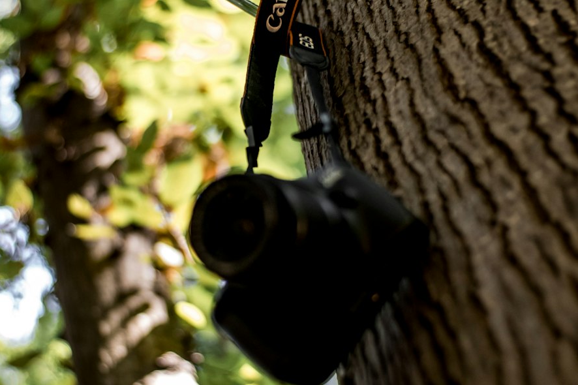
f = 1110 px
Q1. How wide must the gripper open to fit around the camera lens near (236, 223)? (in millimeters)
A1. 74

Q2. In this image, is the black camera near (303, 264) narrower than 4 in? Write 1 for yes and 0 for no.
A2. 0

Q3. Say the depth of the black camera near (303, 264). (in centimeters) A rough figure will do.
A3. 76

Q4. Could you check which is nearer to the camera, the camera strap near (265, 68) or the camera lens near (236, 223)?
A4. camera lens

